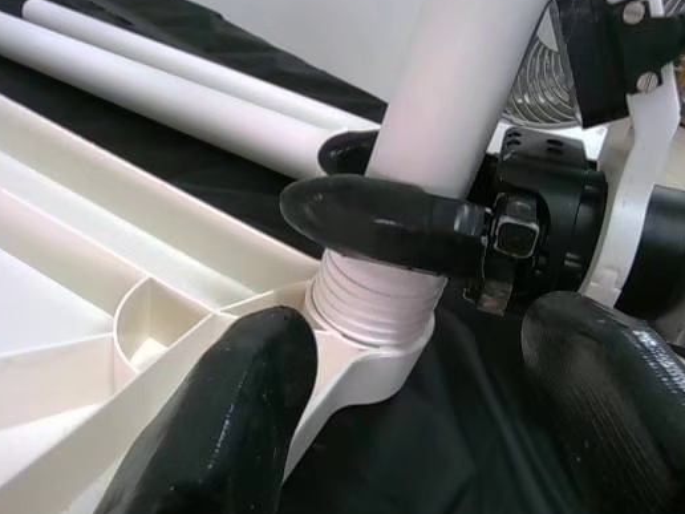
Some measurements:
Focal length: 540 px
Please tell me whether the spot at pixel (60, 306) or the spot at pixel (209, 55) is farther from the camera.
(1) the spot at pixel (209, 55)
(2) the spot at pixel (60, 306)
(1)
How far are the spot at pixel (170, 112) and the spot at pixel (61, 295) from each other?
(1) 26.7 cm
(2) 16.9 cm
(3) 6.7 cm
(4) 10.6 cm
(2)
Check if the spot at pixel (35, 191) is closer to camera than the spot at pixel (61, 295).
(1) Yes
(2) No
(2)
